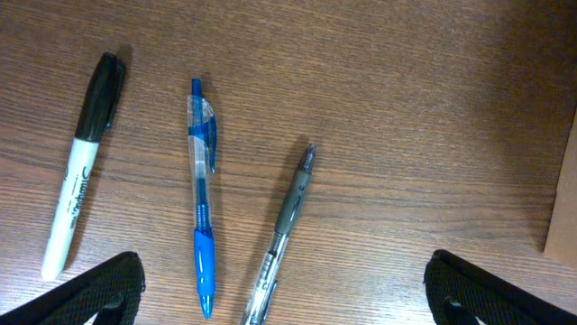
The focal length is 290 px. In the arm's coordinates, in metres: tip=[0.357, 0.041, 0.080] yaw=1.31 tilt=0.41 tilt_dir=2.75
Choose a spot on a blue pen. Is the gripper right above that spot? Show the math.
Blue pen: pixel (201, 114)
Going straight down, the gripper lands at: (279, 212)
Error right in the picture ≈ -0.046 m
Error up in the picture ≈ 0.058 m
Picture right, in the arm's axes = (cos(yaw), sin(yaw)) = (cos(1.31), sin(1.31)) = (0.258, 0.966)
Picture up, in the arm's axes = (-sin(yaw), cos(yaw)) = (-0.966, 0.258)
Move = error right · picture right + error up · picture up = -0.046 · (0.258, 0.966) + 0.058 · (-0.966, 0.258) = (-0.068, -0.029) m
Target = tip + move = (0.357, 0.041) + (-0.068, -0.029) = (0.289, 0.012) m
Length of the move = √((-0.068)² + (-0.029)²) = 0.074 m
Lined up (within 0.02 m)? 0.074 ≥ 0.02, so no
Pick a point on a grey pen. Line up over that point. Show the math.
Grey pen: pixel (265, 284)
Going straight down, the gripper lands at: (279, 212)
Error right in the picture ≈ -0.008 m
Error up in the picture ≈ -0.045 m
Picture right, in the arm's axes = (cos(yaw), sin(yaw)) = (cos(1.31), sin(1.31)) = (0.258, 0.966)
Picture up, in the arm's axes = (-sin(yaw), cos(yaw)) = (-0.966, 0.258)
Move = error right · picture right + error up · picture up = -0.008 · (0.258, 0.966) + (-0.045) · (-0.966, 0.258) = (0.041, -0.019) m
Target = tip + move = (0.357, 0.041) + (0.041, -0.019) = (0.398, 0.022) m
Length of the move = √(0.041² + (-0.019)²) = 0.045 m
Already lined up (within 0.02 m)? 0.045 ≥ 0.02, so no
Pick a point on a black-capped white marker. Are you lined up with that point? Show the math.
Black-capped white marker: pixel (105, 87)
Going straight down, the gripper lands at: (279, 212)
Error right in the picture ≈ -0.098 m
Error up in the picture ≈ 0.071 m
Picture right, in the arm's axes = (cos(yaw), sin(yaw)) = (cos(1.31), sin(1.31)) = (0.258, 0.966)
Picture up, in the arm's axes = (-sin(yaw), cos(yaw)) = (-0.966, 0.258)
Move = error right · picture right + error up · picture up = -0.098 · (0.258, 0.966) + 0.071 · (-0.966, 0.258) = (-0.094, -0.076) m
Target = tip + move = (0.357, 0.041) + (-0.094, -0.076) = (0.263, -0.035) m
Length of the move = √((-0.094)² + (-0.076)²) = 0.121 m
Lined up (within 0.02 m)? 0.121 ≥ 0.02, so no
